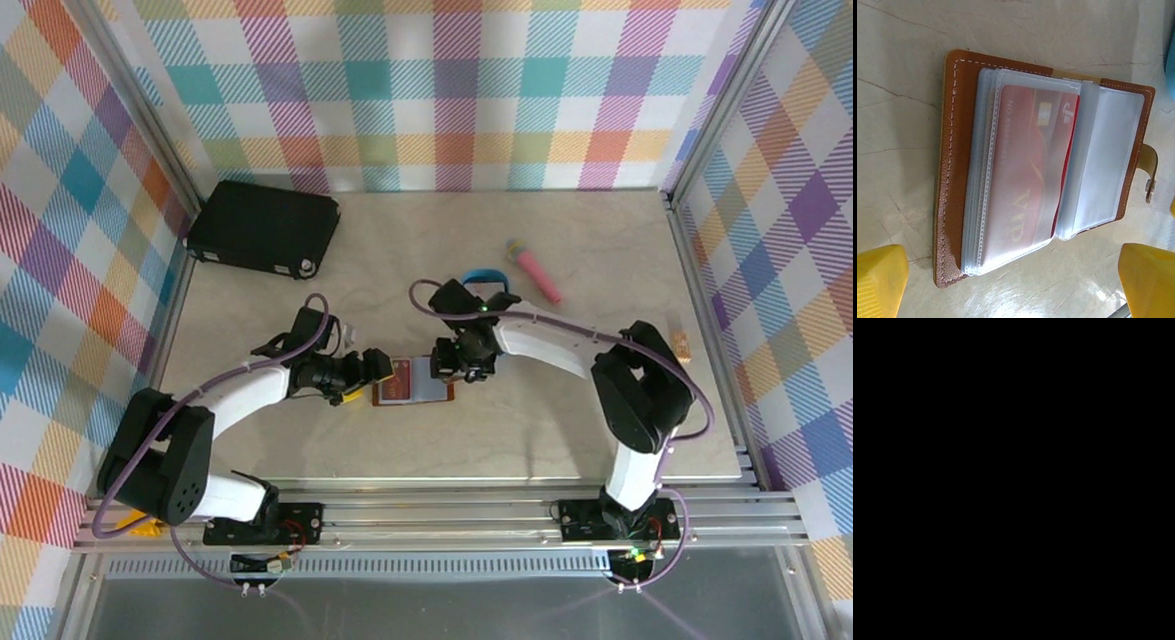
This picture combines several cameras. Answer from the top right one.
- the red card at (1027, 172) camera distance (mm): 126
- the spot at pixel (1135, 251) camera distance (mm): 82
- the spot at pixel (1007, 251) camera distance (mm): 132
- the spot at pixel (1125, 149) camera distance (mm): 184
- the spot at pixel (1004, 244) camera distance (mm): 129
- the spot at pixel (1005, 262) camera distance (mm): 134
